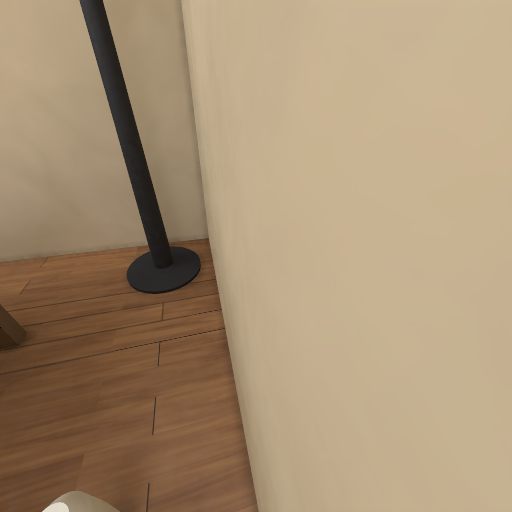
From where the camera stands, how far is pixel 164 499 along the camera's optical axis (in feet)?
2.14

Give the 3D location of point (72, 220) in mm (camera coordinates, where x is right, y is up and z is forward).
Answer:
(-1143, 221, 1428)

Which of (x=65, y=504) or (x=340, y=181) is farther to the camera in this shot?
(x=65, y=504)

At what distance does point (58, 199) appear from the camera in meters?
1.34

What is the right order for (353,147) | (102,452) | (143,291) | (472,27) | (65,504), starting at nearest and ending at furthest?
(472,27) → (353,147) → (65,504) → (102,452) → (143,291)

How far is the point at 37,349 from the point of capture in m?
1.00

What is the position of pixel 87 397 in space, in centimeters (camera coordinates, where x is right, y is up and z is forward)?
(-63.0, -52.9, 85.7)

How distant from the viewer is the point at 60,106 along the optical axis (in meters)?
1.11

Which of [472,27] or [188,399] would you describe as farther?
[188,399]

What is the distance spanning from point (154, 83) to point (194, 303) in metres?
1.14

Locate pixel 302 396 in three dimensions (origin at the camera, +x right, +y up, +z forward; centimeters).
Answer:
(3.1, -9.4, 15.4)

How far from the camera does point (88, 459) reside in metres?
0.72

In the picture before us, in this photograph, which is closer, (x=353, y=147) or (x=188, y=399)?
(x=353, y=147)

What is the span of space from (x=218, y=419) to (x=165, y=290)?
0.71 m

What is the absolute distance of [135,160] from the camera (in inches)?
40.33

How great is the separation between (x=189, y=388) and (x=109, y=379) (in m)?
0.33

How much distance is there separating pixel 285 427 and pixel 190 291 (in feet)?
3.82

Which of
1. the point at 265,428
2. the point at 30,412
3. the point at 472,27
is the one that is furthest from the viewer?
the point at 30,412

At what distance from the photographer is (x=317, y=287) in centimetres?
11.1

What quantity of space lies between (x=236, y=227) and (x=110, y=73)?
37.66 inches

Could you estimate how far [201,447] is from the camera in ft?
2.45

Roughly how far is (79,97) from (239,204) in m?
1.36

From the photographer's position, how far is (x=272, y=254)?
0.18 metres
